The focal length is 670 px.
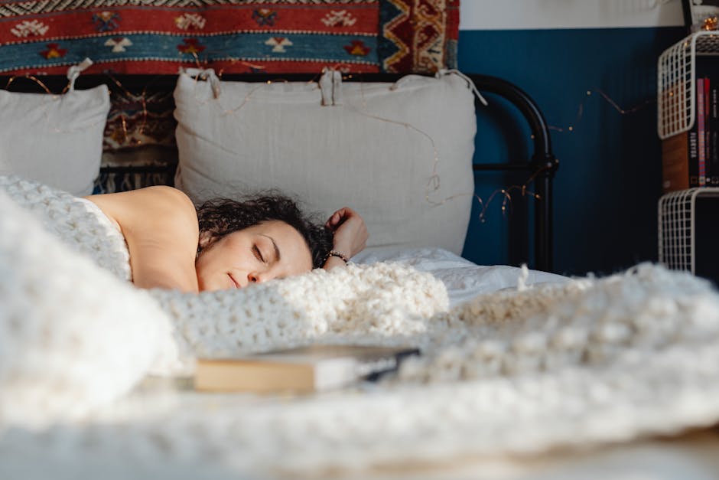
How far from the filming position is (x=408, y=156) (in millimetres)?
1829

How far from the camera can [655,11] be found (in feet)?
7.29

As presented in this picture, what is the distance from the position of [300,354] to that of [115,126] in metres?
1.70

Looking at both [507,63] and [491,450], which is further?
[507,63]

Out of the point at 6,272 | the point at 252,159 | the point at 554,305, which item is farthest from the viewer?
the point at 252,159

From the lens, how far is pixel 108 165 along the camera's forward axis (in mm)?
2027

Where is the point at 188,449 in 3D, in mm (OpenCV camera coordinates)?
(-90, 110, 350)

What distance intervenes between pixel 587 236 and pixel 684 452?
1.95 metres

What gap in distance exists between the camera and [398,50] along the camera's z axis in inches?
83.3

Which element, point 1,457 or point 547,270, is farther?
point 547,270

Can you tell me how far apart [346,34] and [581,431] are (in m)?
1.91

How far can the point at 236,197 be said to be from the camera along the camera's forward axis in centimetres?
177

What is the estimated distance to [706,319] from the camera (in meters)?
0.49

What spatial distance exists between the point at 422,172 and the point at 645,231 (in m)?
0.92

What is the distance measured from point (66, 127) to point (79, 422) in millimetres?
1574

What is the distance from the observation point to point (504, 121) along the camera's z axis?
2221 mm

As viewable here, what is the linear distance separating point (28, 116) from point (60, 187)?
0.22 m

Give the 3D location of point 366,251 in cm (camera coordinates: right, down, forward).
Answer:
(2, 3, 177)

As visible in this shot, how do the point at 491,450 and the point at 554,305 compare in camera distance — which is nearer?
the point at 491,450

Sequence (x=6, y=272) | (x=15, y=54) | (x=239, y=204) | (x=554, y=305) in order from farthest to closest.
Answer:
(x=15, y=54) → (x=239, y=204) → (x=554, y=305) → (x=6, y=272)

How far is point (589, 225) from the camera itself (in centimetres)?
227

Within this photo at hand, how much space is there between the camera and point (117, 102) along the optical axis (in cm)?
204

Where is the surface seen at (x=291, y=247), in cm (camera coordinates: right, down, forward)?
(-13, 2, 131)
